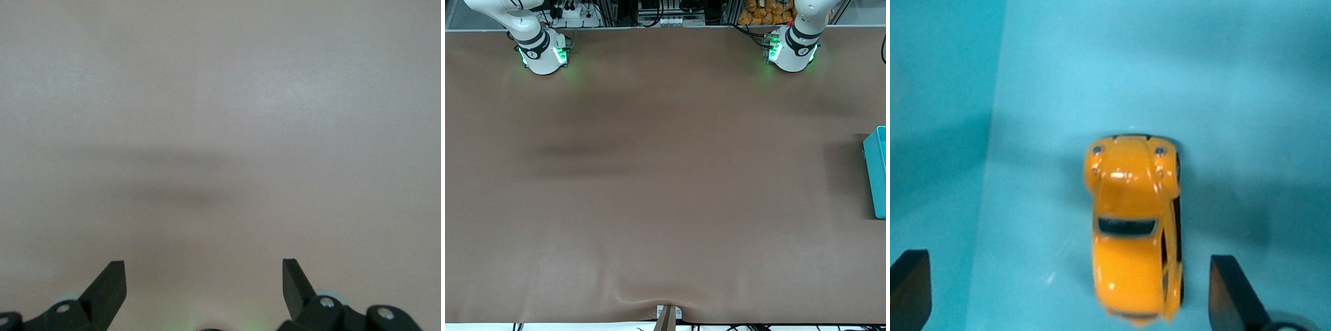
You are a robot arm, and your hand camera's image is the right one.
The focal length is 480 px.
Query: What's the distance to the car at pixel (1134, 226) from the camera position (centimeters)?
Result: 22.7 centimeters
